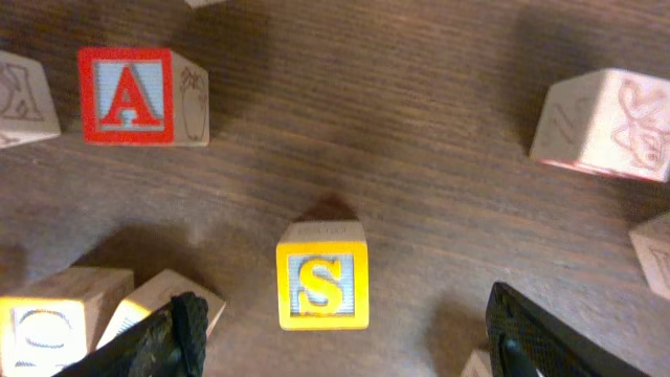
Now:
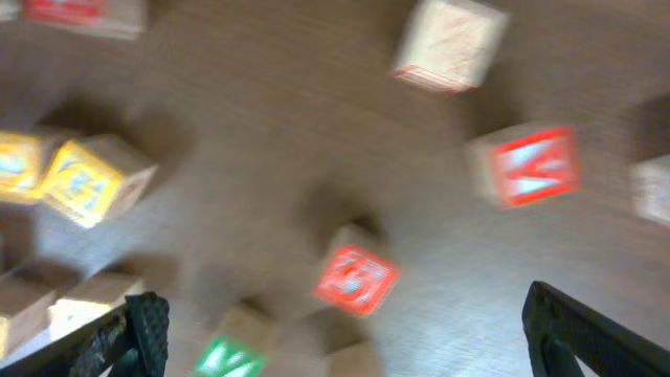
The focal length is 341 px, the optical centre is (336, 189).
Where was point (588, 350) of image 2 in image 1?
on the gripper
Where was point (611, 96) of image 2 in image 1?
out of view
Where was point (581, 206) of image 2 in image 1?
out of view
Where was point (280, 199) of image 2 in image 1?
[388, 324]
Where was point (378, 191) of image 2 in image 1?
hidden
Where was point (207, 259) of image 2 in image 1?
out of view
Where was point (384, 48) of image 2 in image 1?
[508, 129]
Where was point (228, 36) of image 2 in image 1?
[315, 133]
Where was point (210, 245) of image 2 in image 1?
out of view
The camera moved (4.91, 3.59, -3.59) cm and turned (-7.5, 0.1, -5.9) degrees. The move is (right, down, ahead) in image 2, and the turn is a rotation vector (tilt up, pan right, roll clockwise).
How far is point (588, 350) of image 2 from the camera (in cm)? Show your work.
Match in image 1: it moves with the camera, so can't triangulate
Estimated depth: about 6.6 cm
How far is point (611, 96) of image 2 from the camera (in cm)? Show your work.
Match in image 1: out of view, so can't triangulate
Estimated depth: about 17.3 cm
